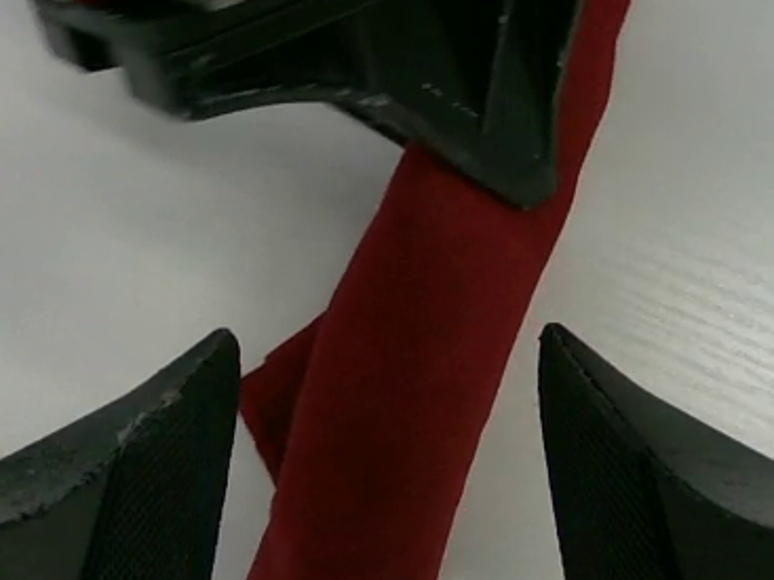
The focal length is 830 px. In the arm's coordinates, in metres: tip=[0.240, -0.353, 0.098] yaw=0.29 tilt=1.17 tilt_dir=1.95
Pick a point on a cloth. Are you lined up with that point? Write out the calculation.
Cloth: at (368, 408)
Where the gripper would land if lowered vertically: (429, 378)
Error right in the picture ≈ -0.015 m
Error up in the picture ≈ -0.007 m
Picture right, in the arm's axes = (cos(yaw), sin(yaw)) = (cos(0.29), sin(0.29)) = (0.958, 0.286)
Picture up, in the arm's axes = (-sin(yaw), cos(yaw)) = (-0.286, 0.958)
Move = error right × picture right + error up × picture up = -0.015 × (0.958, 0.286) + (-0.007) × (-0.286, 0.958) = (-0.012, -0.011) m
New position = tip + move = (0.240, -0.353) + (-0.012, -0.011) = (0.228, -0.364) m
Distance to move = √((-0.012)² + (-0.011)²) = 0.016 m
Lined up (within 0.02 m)? 0.016 < 0.02, so yes
